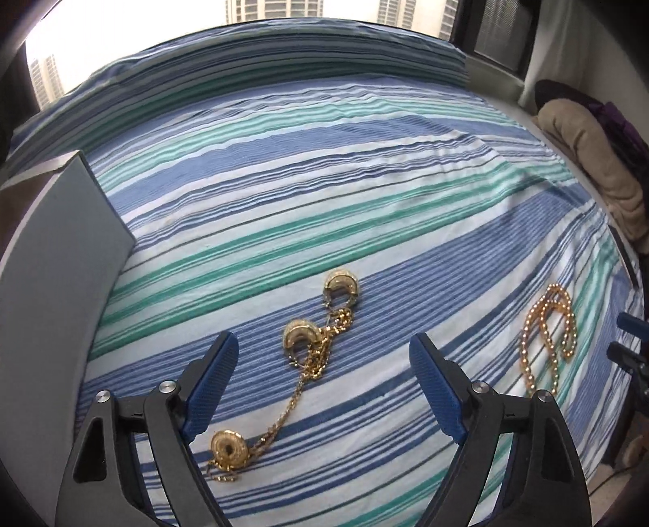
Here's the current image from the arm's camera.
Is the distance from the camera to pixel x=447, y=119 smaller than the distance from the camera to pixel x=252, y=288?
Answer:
no
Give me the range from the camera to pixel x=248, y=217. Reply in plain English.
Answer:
The range from the camera to pixel x=248, y=217 is 187 mm.
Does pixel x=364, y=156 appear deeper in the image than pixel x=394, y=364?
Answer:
yes
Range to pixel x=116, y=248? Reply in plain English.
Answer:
The range from the camera to pixel x=116, y=248 is 145 mm.
